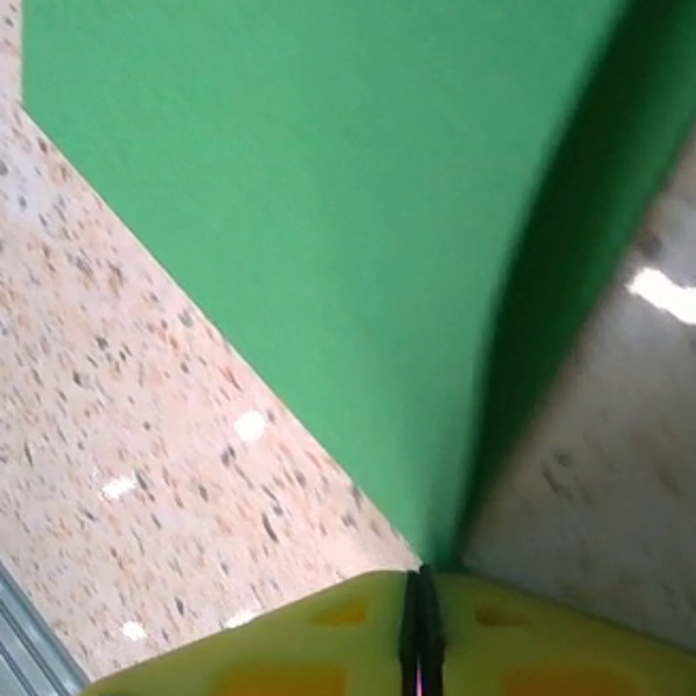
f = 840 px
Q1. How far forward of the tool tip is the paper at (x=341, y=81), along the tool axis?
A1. 1.2 centimetres more.

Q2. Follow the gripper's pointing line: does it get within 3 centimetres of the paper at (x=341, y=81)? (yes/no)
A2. no

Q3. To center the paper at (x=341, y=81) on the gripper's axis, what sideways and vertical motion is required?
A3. Go 0.8 centimetres to the left and 5.6 centimetres up.

